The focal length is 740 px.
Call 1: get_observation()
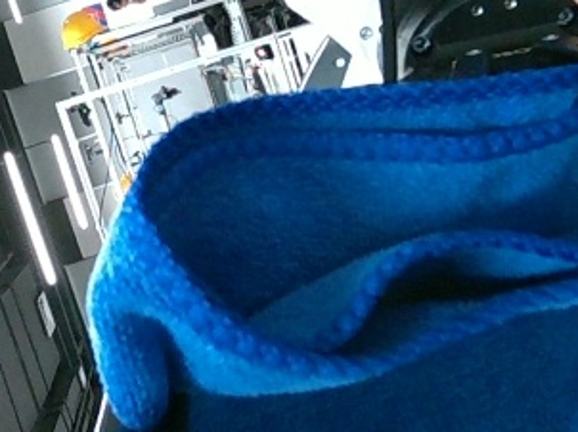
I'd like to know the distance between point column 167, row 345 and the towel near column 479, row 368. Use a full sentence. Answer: A string stretched from point column 167, row 345 to the towel near column 479, row 368 would measure 6.5 centimeters.
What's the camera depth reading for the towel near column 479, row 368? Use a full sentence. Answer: Judging by eye, the towel near column 479, row 368 is 15.8 centimeters from the camera.
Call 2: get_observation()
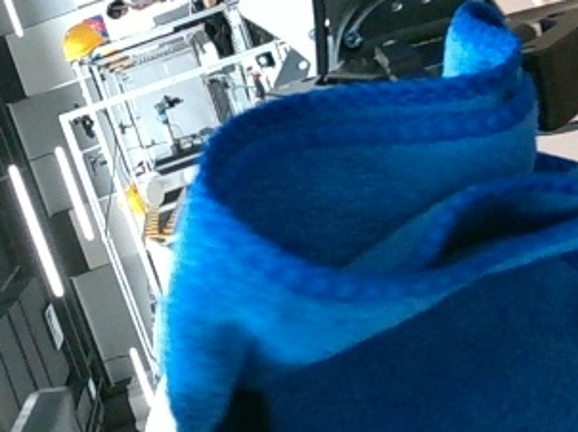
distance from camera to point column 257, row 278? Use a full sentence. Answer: In this image, the depth of point column 257, row 278 is roughly 12.3 centimeters.
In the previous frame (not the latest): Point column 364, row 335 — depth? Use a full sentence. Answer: Point column 364, row 335 has a depth from the camera of 13.8 centimeters.
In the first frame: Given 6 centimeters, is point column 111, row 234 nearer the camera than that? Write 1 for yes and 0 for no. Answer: 0
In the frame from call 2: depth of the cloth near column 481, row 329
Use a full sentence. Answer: From the lens, the cloth near column 481, row 329 is about 15.8 centimeters away.
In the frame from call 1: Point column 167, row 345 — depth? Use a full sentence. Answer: The photo places point column 167, row 345 at a depth of 13.5 centimeters.
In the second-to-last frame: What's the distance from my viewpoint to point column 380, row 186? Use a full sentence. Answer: The distance from the camera to point column 380, row 186 comes out to 13.7 centimeters.
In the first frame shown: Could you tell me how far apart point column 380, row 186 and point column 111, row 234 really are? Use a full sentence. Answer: Going straight from point column 380, row 186 to point column 111, row 234 covers 4.9 centimeters.
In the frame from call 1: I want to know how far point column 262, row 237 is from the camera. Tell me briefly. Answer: Point column 262, row 237 is at a depth of 13.7 centimeters.
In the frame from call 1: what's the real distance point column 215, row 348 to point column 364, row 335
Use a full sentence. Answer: distance from point column 215, row 348 to point column 364, row 335 is roughly 2.8 centimeters
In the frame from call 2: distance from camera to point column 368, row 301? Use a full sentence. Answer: Seen from the camera, point column 368, row 301 lies at a depth of 12.3 centimeters.
